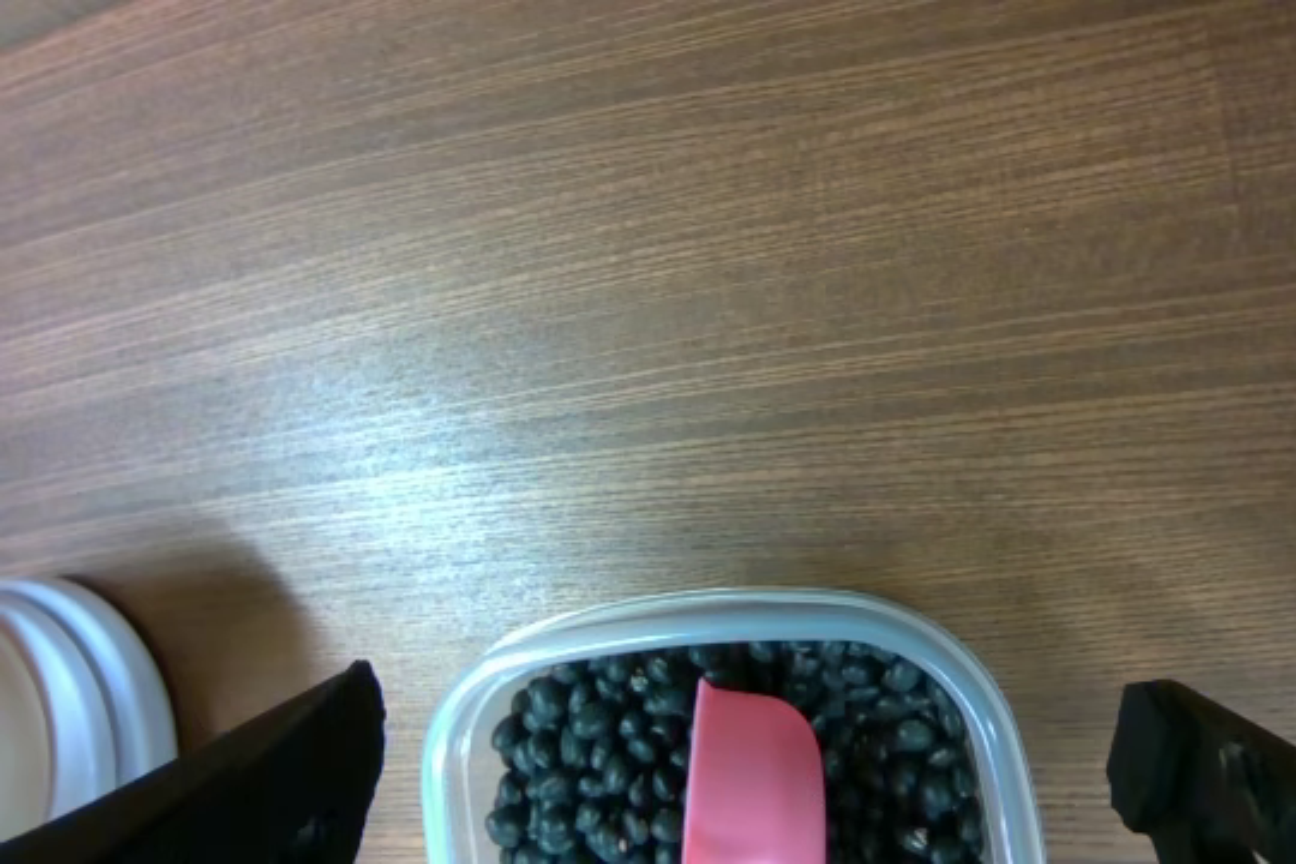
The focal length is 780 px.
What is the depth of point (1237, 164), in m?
0.234
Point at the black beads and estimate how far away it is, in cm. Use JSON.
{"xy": [577, 733], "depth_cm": 21.4}
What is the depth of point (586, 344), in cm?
28.6
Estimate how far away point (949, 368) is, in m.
0.254
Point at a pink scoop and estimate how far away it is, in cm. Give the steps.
Pixel: (750, 769)
Edges: (690, 771), (822, 771)
Apparent size = 822 − 690 = 132 px
True size ≈ 3.4 cm
Depth = focal length × true size / apparent size = 780 × 3.4 / 132 = 20.1 cm
